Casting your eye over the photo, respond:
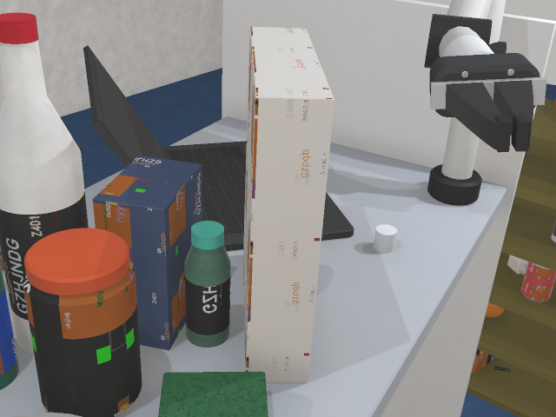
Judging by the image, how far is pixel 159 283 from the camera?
0.590 metres

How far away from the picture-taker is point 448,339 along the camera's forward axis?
114.4cm

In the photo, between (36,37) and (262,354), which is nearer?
(36,37)

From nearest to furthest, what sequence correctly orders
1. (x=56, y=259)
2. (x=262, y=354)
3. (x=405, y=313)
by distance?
1. (x=56, y=259)
2. (x=262, y=354)
3. (x=405, y=313)

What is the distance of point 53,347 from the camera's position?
0.499 m

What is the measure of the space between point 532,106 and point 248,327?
28.5 centimetres

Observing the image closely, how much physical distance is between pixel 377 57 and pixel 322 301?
0.457m

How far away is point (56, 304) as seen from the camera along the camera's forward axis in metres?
0.478

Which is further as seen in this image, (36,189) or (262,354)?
(262,354)

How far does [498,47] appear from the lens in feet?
2.732

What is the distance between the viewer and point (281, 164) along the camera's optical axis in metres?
0.492

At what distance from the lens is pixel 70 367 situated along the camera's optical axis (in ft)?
1.658

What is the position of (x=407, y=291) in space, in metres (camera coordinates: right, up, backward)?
(0.144, -0.092, -0.731)

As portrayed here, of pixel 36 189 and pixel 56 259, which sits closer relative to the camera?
pixel 56 259

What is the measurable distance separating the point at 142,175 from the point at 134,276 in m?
0.125

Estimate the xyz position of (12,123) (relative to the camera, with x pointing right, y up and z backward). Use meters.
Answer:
(-0.209, 0.067, -0.519)

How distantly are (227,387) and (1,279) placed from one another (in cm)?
20.6

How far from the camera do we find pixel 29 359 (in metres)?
0.606

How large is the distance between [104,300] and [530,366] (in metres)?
1.520

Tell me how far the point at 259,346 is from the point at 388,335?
155 millimetres

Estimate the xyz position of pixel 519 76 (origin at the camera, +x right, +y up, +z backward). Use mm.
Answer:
(186, 102, -506)

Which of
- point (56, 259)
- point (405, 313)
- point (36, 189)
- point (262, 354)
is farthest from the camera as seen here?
point (405, 313)

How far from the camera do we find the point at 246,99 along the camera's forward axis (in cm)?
115.7
